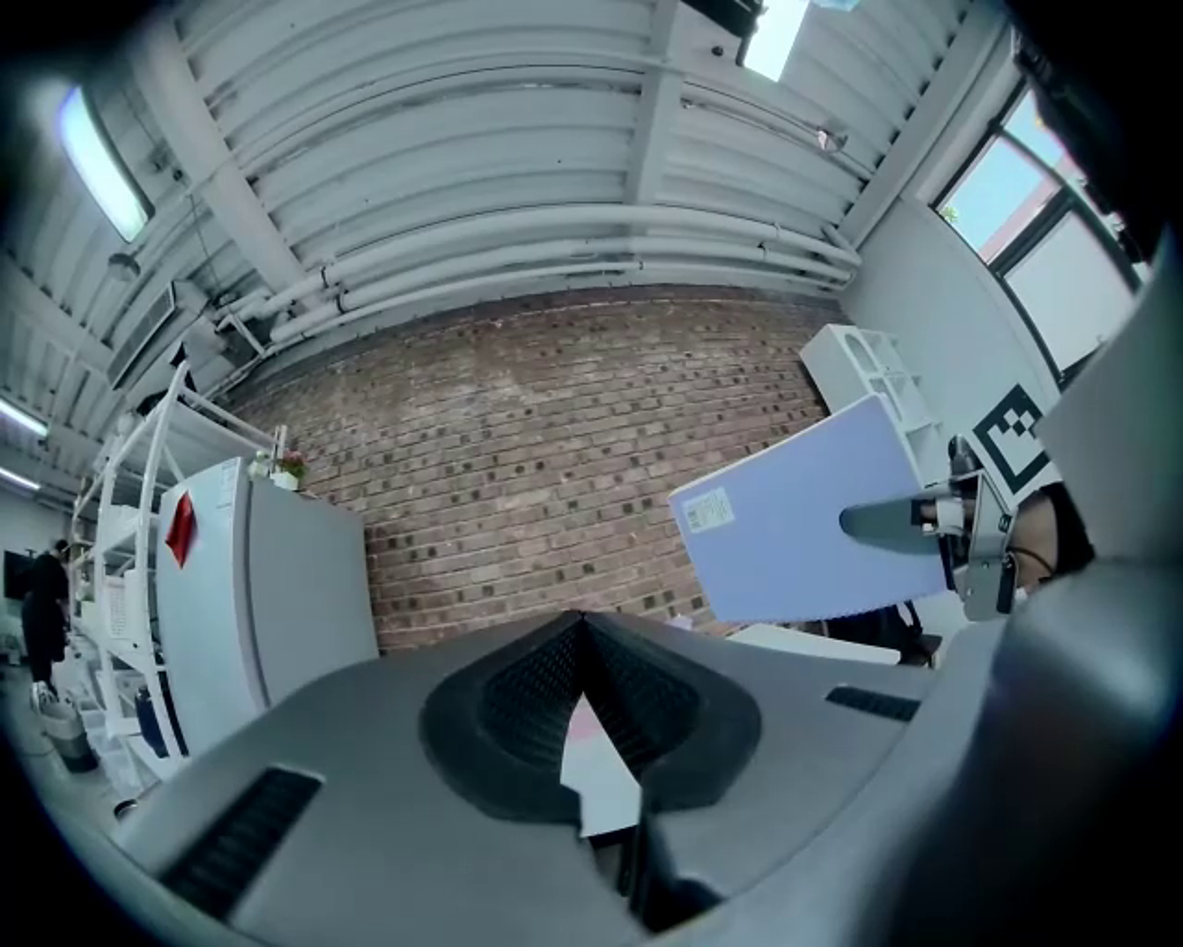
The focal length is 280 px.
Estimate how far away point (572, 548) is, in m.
0.98
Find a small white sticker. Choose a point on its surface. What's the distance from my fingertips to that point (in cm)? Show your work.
Where the fingertips would meet: at (608, 600), depth ~ 11.0 cm
Small white sticker: at (708, 511), depth ~ 30.8 cm
Ahead = object depth - fingertip depth = 30.8 - 11.0 = 19.8 cm
Right of the fingertips ~ 13.1 cm
Down from the fingertips ~ -0.8 cm
Distance = sqrt(ahead**2 + right**2 + down**2) = sqrt(19.8**2 + 13.1**2 + (-0.8)**2) = 23.8 cm
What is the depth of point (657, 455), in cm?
111.6
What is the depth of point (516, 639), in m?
0.08
